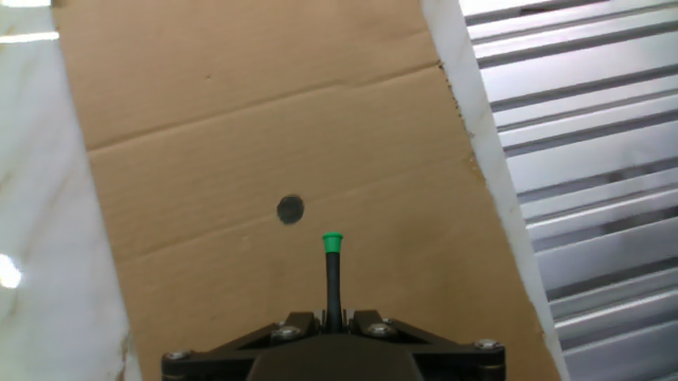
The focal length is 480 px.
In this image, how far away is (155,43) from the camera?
37.7 centimetres

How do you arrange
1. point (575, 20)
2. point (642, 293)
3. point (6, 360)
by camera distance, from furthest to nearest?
point (575, 20), point (642, 293), point (6, 360)

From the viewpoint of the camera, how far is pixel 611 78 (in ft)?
1.36

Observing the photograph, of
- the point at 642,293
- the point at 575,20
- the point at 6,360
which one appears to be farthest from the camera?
the point at 575,20

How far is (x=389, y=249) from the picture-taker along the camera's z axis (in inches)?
14.51

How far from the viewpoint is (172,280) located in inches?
13.92

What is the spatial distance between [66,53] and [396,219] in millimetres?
286

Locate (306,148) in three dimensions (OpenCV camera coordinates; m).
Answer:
(-0.028, -0.030, 0.375)

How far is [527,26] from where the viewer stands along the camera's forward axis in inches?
16.33

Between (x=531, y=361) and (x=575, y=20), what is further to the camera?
(x=575, y=20)

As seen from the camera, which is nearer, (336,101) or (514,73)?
(336,101)

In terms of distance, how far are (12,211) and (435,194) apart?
32.0cm

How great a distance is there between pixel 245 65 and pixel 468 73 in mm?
184

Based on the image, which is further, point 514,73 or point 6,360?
point 514,73

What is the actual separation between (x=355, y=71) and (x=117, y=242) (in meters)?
0.23

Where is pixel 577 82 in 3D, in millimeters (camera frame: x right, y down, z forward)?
(202, -89, 412)

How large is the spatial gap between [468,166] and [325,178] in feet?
0.38

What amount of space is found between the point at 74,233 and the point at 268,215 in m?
0.14

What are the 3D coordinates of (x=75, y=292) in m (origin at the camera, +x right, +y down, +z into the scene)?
(-0.195, 0.078, 0.352)

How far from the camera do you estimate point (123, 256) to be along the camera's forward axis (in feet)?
1.16

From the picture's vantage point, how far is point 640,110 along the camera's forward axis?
0.41 metres

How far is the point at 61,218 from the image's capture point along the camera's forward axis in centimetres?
35.8

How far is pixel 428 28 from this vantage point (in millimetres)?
400
